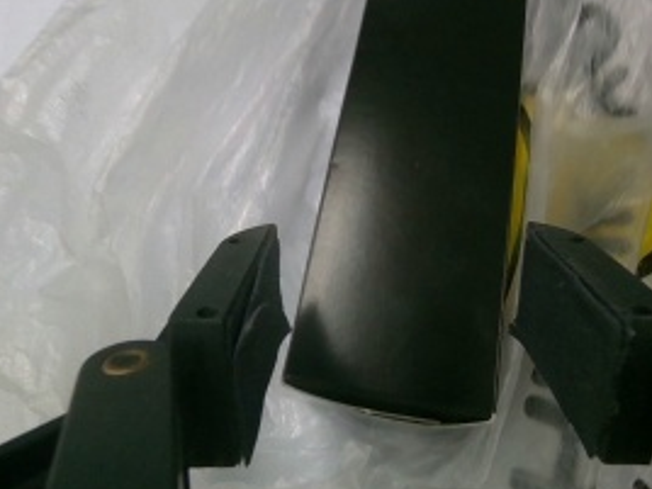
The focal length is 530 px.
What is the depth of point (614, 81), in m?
0.183
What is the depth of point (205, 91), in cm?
20.7
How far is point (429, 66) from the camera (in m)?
0.147
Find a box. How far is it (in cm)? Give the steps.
Position in the image: (429, 156)
Opposite edges: (331, 159), (511, 185)
Apparent size = √((511 − 331)² + (185 − 159)²) = 182 px
Physical size ≈ 4.6 cm
Distance from the camera = focal length × physical size / apparent size = 530 × 4.6 / 182 = 13.4 cm
